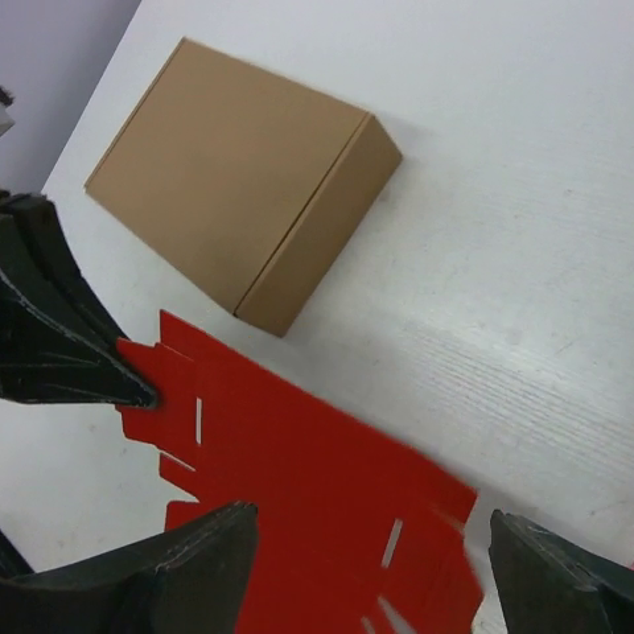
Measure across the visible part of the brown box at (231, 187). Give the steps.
Actual size ≈ 17.6 cm
Edge pixels: (178, 268), (300, 85)
Apparent size = √((300 - 178)² + (268 - 85)²) = 220 px
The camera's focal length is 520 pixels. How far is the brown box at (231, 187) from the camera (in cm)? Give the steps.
Depth = focal length × actual size / apparent size = 520 × 17.6 / 220 = 41.6 cm
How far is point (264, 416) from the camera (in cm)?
24.4
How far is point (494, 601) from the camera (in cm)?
30.8
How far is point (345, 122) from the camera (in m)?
0.382
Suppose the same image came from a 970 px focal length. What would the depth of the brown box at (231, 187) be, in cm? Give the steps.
Depth = focal length × actual size / apparent size = 970 × 17.6 / 220 = 77.6 cm
